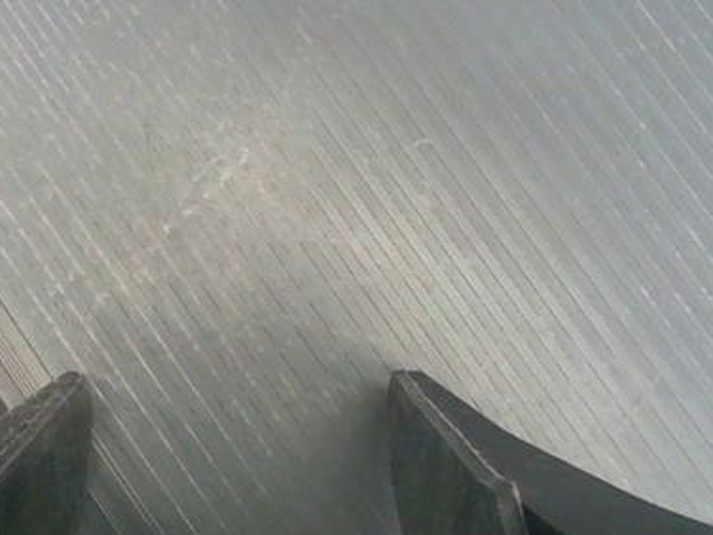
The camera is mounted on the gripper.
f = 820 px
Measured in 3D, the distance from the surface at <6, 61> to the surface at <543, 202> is 10.9 cm.
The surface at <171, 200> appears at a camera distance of 15.5 cm.
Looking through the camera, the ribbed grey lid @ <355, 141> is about 16.3 cm away.
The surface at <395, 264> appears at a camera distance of 16.0 cm.
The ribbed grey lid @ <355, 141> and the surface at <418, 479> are 6.9 cm apart.
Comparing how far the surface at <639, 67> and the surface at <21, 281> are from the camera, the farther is the surface at <639, 67>.
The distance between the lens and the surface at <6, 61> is 15.3 cm.
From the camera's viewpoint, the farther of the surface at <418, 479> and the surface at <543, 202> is the surface at <543, 202>.
